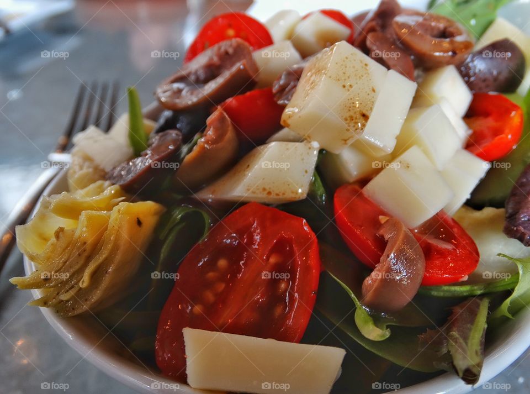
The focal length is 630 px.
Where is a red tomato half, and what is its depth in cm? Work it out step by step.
Pixel: (243, 282)
Opposite edges: (155, 347), (312, 232)
Size in pixels = √((312 − 155)² + (347 − 232)²) = 195 px
Physical size ≈ 3.8 cm
Depth = focal length × physical size / size in pixels = 630 × 3.8 / 195 = 12.3 cm
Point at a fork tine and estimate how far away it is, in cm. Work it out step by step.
Pixel: (72, 120)
Opposite edges: (59, 152), (85, 84)
Size in pixels = √((85 − 59)² + (152 − 84)²) = 73 px
Physical size ≈ 2.5 cm
Depth = focal length × physical size / size in pixels = 630 × 2.5 / 73 = 21.6 cm
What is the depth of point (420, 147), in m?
0.134
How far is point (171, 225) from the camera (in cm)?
13.1
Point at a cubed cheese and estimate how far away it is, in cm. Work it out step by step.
Pixel: (268, 175)
Opposite edges: (198, 197), (316, 157)
Size in pixels = √((316 − 198)² + (197 − 157)²) = 125 px
Physical size ≈ 2.5 cm
Depth = focal length × physical size / size in pixels = 630 × 2.5 / 125 = 12.6 cm
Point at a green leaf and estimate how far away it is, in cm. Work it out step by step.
Pixel: (470, 288)
Opposite edges: (419, 293), (516, 283)
Size in pixels = √((516 − 419)² + (293 − 283)²) = 98 px
Physical size ≈ 1.9 cm
Depth = focal length × physical size / size in pixels = 630 × 1.9 / 98 = 12.2 cm
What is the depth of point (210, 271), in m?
0.124
